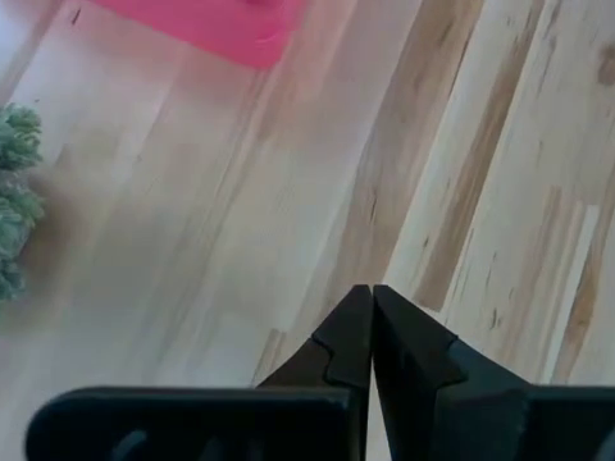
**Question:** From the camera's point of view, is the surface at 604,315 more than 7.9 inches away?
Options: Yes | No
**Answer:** Yes

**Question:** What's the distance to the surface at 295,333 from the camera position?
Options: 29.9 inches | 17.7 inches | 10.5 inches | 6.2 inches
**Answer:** 10.5 inches

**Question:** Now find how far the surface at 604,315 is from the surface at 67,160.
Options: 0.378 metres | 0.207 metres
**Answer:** 0.378 metres

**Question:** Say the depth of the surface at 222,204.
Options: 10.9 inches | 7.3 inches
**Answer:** 10.9 inches

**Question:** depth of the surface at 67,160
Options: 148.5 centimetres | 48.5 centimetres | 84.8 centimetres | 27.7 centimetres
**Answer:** 27.7 centimetres

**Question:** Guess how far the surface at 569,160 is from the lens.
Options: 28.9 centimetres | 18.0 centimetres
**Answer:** 28.9 centimetres

